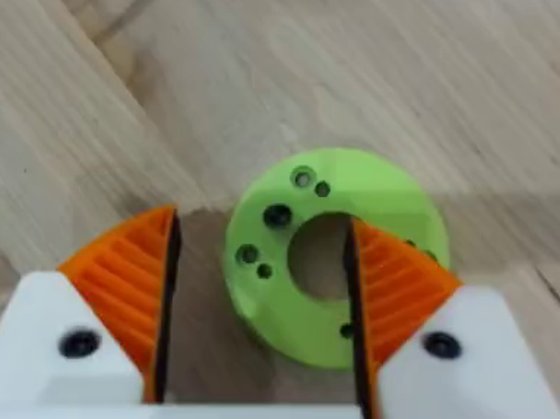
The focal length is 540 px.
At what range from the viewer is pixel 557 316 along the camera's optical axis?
0.751ft

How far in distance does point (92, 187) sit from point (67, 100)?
0.042 meters

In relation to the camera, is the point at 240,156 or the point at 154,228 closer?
the point at 154,228

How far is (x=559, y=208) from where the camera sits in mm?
232

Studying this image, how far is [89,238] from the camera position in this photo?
0.234m

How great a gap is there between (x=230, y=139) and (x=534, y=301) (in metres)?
0.146

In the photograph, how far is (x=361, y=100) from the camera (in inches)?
9.33

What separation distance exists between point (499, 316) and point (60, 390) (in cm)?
12.2

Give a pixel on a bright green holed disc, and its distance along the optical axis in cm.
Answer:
(323, 267), 22.9 cm

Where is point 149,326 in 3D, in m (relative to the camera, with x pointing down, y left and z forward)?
(0.035, 0.039, 0.156)

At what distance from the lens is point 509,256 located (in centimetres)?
23.1

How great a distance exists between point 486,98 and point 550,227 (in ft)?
0.200

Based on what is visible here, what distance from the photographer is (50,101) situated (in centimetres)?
23.9

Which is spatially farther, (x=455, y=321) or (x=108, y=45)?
(x=108, y=45)

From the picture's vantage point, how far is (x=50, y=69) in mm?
240

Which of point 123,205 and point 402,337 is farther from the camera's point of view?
point 123,205

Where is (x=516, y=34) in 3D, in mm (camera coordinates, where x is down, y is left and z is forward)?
(-76, -102, 238)

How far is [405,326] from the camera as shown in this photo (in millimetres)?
160
